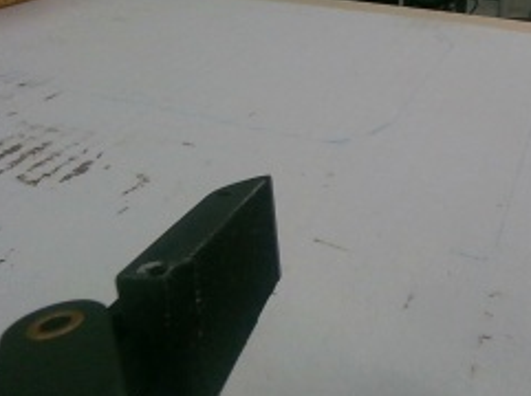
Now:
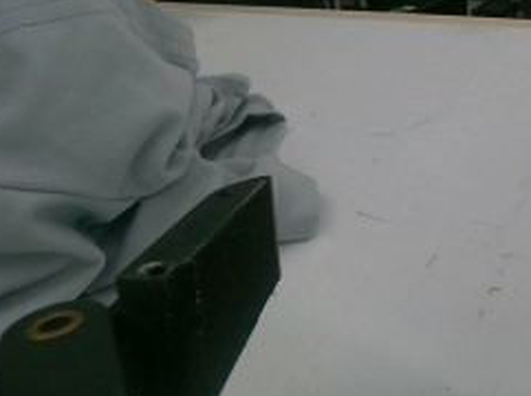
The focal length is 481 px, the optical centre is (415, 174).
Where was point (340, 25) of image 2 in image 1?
[276, 9]
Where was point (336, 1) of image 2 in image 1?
out of view
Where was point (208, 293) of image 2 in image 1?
on the gripper
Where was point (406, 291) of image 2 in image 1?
[382, 342]
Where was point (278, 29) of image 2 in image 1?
[203, 9]
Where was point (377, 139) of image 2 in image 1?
[330, 147]
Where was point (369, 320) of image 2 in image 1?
[340, 382]
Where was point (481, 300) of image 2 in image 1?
[470, 351]
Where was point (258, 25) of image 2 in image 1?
[179, 3]
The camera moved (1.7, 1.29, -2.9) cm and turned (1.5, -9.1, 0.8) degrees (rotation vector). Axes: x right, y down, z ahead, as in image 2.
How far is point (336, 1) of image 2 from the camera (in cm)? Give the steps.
Match in image 1: out of view, so can't triangulate
Depth ≈ 230.1 cm
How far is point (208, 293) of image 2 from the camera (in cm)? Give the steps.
Match in image 1: it moves with the camera, so can't triangulate
Depth ≈ 7.1 cm
